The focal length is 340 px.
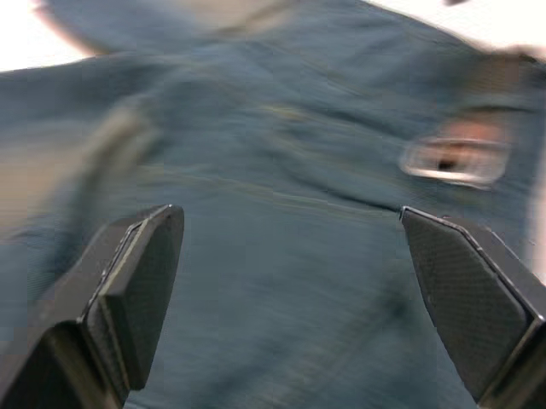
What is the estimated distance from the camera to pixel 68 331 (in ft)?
0.177

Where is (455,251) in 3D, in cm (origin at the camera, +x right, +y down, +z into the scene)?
(4.1, 1.1, 7.5)

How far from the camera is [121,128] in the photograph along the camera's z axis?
26.8 cm

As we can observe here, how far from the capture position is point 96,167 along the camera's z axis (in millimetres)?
246

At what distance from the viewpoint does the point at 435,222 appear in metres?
0.084

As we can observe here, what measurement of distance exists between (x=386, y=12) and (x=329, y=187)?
0.279m

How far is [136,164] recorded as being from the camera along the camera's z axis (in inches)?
9.90

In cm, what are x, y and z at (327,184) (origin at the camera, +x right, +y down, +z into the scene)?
(3.9, -1.3, 24.0)

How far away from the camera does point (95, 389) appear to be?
0.196ft

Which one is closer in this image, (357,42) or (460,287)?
(460,287)

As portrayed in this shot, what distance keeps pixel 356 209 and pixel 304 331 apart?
88mm

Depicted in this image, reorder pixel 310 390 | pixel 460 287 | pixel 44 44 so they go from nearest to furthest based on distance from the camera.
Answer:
1. pixel 460 287
2. pixel 310 390
3. pixel 44 44

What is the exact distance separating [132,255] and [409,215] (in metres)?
0.077

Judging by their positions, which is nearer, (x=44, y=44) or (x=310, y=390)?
(x=310, y=390)

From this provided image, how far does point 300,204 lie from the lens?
23.0 centimetres

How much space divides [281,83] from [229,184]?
0.123m

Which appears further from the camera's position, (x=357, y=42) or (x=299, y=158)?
(x=357, y=42)

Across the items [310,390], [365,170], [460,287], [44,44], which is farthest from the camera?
[44,44]

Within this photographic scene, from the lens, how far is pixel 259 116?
11.09 inches

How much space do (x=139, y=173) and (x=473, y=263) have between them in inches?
9.02

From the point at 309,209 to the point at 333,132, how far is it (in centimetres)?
7.9

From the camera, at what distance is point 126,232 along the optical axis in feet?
0.236

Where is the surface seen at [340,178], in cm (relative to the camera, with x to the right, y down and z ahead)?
(4.9, -1.8, 24.2)
